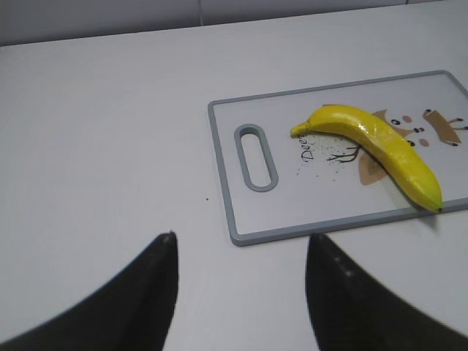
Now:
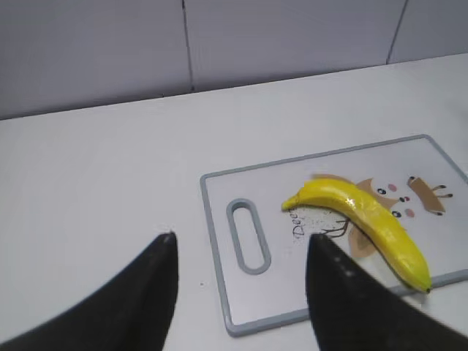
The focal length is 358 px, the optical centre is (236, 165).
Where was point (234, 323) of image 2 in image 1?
[239, 233]
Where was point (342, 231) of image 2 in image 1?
[352, 157]
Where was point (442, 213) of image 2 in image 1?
[457, 144]
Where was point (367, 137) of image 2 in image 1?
[383, 72]
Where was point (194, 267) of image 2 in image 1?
[200, 184]
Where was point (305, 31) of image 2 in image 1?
out of view
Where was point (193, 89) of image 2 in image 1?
[199, 22]
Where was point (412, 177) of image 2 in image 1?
[428, 110]
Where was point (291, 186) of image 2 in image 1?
[302, 114]
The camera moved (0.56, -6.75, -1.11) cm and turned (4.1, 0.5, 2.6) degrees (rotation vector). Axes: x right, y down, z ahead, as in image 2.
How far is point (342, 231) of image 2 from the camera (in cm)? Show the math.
Same point in image 1: (352, 157)
Lens distortion: small
Without the rotation = (352, 157) rotated by (-4.1, -0.5, -2.6) degrees = (349, 177)
Shift in y = 177 - 231 = -54 px
Pixels from centre = 177 - 165 = 12 px
Depth = (focal length × move down - pixels from centre × move ahead) / shift = (358 × (-6.75) - 12 × (-1.11)) / (-54) = (-2416.5 - (-13.32)) / (-54) = -2403.18 / (-54) = 44.5 cm
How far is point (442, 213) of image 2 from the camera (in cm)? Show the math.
Same point in image 1: (457, 144)
Lens distortion: small
Without the rotation = (457, 144) rotated by (-4.1, -0.5, -2.6) degrees = (452, 160)
Shift in y = 160 - 213 = -53 px
Pixels from centre = 160 - 165 = -5 px
Depth = (focal length × move down - pixels from centre × move ahead) / shift = (358 × (-6.75) - (-5) × (-1.11)) / (-53) = (-2416.5 - 5.55) / (-53) = -2422.05 / (-53) = 45.7 cm
